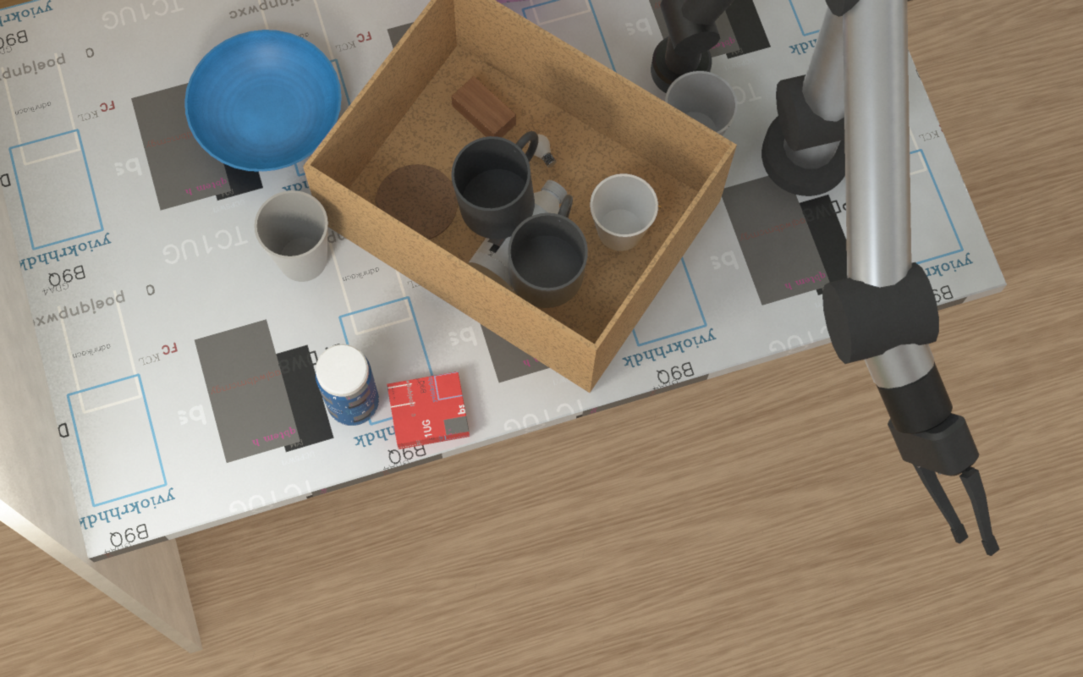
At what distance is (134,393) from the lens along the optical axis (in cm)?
202.3

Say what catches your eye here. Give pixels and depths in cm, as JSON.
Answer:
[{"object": "cup", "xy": [294, 233], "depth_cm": 207.1}, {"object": "mug", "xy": [547, 258], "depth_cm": 200.3}]

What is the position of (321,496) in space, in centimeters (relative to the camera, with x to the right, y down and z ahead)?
(-35.7, 25.6, 273.8)

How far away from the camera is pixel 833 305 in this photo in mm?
1703

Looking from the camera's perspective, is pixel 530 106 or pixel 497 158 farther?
pixel 530 106

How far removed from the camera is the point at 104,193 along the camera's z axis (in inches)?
82.73

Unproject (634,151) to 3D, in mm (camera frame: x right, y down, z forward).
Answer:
(117, -235, 2118)

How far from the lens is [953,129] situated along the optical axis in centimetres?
295.4

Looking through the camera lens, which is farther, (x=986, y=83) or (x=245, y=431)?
(x=986, y=83)

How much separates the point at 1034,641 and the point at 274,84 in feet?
4.87

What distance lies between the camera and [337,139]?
6.447 ft

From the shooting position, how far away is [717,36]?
6.640 ft

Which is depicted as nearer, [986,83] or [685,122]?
[685,122]

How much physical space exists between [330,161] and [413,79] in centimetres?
17.5

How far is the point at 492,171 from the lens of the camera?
6.667 ft

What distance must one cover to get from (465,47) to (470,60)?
0.68 inches

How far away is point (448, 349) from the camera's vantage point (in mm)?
2045

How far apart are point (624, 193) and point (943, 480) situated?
3.220 feet
